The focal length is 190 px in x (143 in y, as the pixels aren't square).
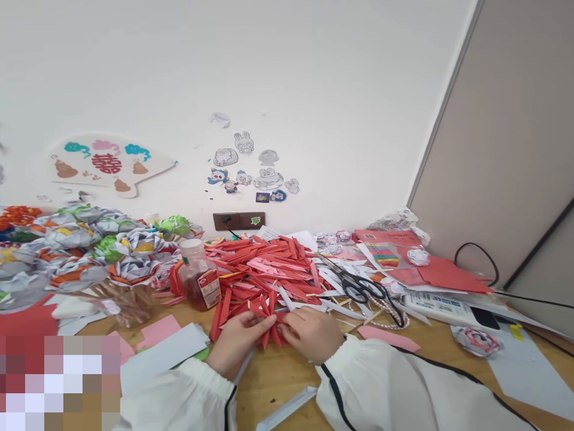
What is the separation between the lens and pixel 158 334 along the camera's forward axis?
0.348 meters

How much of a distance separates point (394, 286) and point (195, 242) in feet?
1.451

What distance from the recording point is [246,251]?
545mm

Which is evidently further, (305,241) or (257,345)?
(305,241)

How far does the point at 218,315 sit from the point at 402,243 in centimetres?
59.6

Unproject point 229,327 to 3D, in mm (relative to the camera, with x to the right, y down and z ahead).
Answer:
(-91, 231, 299)

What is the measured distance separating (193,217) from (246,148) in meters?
0.337

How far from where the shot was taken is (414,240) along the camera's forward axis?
0.663 m

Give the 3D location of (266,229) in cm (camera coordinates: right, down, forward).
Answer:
(-7.2, 6.2, 64.8)

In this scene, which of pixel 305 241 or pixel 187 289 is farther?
pixel 305 241

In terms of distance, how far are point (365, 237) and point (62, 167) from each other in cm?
89.5

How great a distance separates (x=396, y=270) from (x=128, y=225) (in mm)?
601

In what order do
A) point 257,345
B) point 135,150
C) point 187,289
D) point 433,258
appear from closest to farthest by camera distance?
point 257,345 → point 187,289 → point 135,150 → point 433,258

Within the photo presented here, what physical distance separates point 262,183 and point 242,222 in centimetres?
18.6

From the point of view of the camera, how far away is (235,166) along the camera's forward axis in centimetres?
56.1

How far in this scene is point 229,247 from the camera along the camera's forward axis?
579mm

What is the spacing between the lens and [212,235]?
0.665 m

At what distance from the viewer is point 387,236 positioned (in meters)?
0.661

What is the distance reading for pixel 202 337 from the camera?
32.8 centimetres

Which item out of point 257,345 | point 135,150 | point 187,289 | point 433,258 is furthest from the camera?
point 433,258

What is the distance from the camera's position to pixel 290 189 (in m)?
0.613

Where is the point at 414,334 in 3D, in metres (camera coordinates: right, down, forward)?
(0.232, 0.290, 0.355)

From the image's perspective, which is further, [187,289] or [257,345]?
[187,289]
